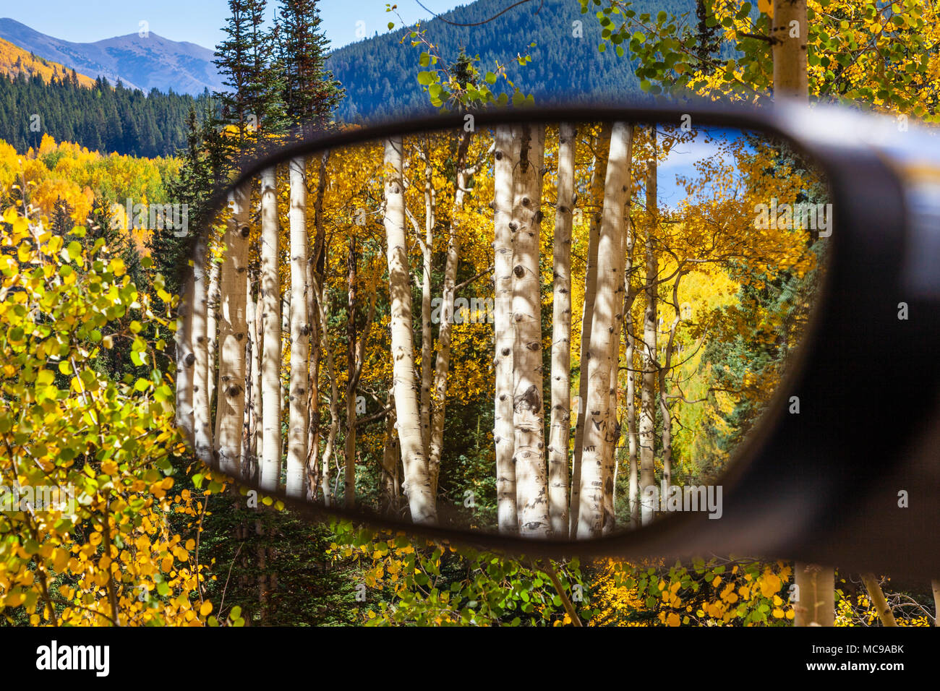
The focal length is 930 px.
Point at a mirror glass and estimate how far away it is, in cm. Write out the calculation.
Location: (506, 324)
Opposite edges: (181, 366), (821, 277)
Span in the image = √((821 − 181)² + (366 − 277)²) = 646 px
Real span ≈ 17.0 cm
Distance = focal length × real span ÷ span in the image = 930 × 17.0 ÷ 646 = 24.5 cm
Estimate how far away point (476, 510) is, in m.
0.188
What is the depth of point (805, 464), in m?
0.136
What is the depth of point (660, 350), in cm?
20.2
